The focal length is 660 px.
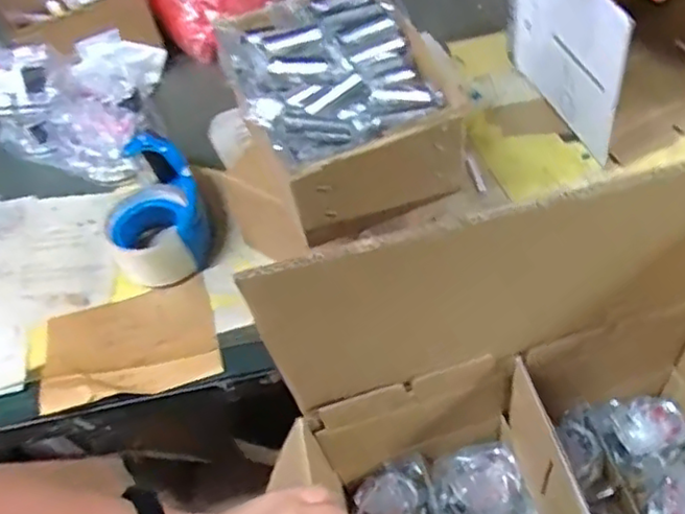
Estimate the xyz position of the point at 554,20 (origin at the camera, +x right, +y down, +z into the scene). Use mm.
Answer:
(205, -224, 649)

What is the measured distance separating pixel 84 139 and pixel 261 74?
277 millimetres

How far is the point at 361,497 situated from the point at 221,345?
0.199 metres

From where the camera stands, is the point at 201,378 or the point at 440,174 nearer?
the point at 440,174

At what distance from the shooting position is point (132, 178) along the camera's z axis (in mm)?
748

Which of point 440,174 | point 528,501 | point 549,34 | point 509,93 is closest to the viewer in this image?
point 440,174

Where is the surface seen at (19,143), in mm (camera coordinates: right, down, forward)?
(-349, -119, 789)

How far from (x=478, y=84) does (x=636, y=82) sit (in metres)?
0.179

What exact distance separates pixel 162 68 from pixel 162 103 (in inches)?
1.78

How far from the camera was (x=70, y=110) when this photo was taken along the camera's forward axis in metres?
0.753

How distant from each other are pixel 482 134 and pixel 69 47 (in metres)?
0.467

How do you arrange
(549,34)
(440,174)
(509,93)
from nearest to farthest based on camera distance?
(440,174), (549,34), (509,93)

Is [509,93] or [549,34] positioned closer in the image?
[549,34]

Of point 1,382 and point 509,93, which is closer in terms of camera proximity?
point 1,382

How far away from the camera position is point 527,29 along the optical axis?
71.0 cm

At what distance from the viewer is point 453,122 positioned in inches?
19.87

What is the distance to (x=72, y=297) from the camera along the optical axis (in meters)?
0.671

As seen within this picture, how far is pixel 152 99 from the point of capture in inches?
32.85

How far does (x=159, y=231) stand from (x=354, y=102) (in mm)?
286

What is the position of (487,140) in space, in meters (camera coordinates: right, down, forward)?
(0.157, -0.123, 0.721)

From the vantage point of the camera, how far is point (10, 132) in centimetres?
80.6

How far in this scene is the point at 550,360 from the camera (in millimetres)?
557

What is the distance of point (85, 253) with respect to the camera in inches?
27.91
